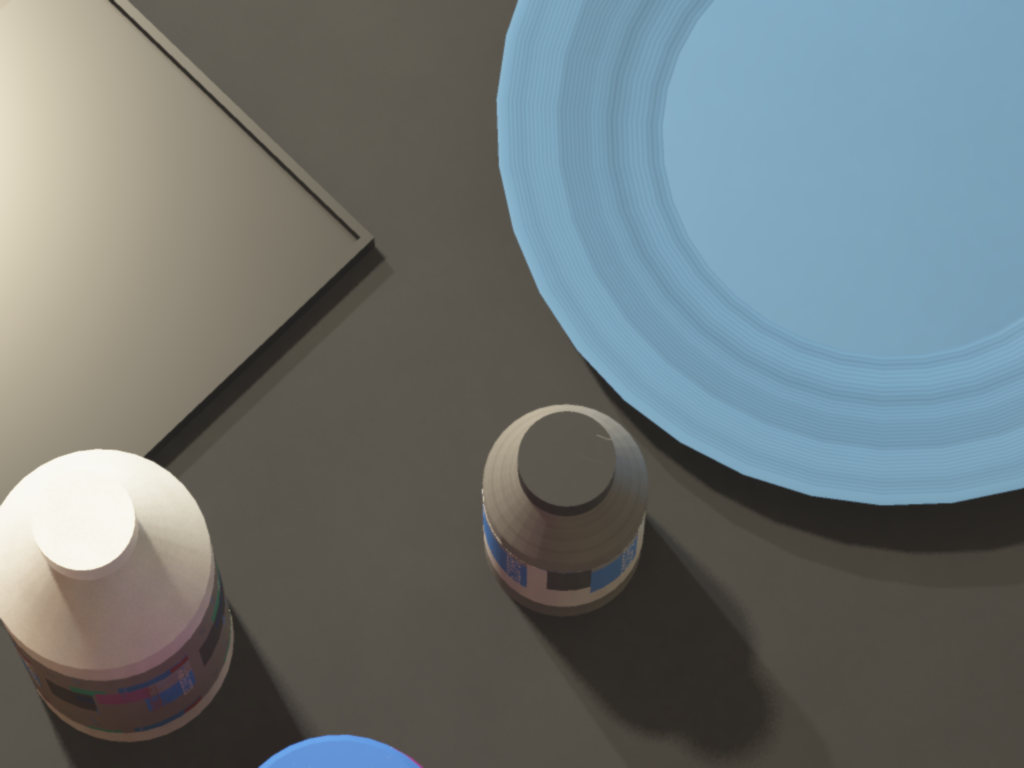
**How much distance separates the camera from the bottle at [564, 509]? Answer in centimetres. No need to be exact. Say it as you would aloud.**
one hundred thirty-eight centimetres

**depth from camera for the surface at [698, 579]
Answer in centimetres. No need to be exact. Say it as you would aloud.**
one hundred forty-eight centimetres

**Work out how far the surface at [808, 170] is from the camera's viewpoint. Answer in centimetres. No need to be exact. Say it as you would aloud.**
one hundred fifty-one centimetres

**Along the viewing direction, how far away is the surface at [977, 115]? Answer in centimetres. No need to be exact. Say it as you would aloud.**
one hundred fifty-two centimetres

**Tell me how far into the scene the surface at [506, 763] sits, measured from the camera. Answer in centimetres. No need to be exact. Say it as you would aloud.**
one hundred forty-six centimetres

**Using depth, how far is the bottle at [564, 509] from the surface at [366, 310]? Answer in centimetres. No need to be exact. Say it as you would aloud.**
fifteen centimetres

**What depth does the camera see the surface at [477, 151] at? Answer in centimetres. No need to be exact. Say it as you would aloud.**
one hundred fifty-two centimetres

